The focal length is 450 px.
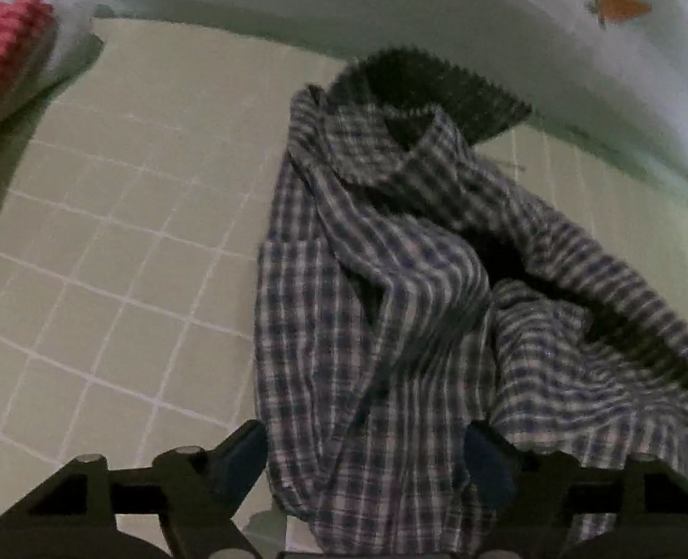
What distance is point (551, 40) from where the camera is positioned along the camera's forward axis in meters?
0.32

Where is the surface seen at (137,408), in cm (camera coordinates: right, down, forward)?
(-9.5, 5.7, 18.4)

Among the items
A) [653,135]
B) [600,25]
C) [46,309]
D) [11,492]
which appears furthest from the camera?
[653,135]

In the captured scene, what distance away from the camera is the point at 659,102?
1.127 ft

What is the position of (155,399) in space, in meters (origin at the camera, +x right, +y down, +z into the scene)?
(-0.087, 0.053, 0.189)

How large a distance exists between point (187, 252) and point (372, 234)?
3.91 inches

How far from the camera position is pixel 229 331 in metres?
0.22

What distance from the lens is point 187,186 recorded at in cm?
25.9

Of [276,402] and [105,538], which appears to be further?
[276,402]

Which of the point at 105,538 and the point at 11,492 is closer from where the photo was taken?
the point at 105,538

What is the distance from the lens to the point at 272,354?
0.679ft

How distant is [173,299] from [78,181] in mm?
111

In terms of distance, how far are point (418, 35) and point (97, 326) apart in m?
0.33

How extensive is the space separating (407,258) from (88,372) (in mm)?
161

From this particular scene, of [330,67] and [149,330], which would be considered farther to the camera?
[330,67]

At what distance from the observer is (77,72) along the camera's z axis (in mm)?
303

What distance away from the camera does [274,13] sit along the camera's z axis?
0.34 m

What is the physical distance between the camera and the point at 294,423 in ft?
0.63

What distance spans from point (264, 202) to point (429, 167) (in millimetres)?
101

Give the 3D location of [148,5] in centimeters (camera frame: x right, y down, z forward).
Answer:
(-18.5, -25.9, 33.9)

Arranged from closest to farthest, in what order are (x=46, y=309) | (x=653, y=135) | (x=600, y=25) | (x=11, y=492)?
(x=11, y=492)
(x=46, y=309)
(x=600, y=25)
(x=653, y=135)

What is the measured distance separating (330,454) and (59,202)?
0.21 m

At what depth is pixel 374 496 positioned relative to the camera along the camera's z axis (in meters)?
0.17
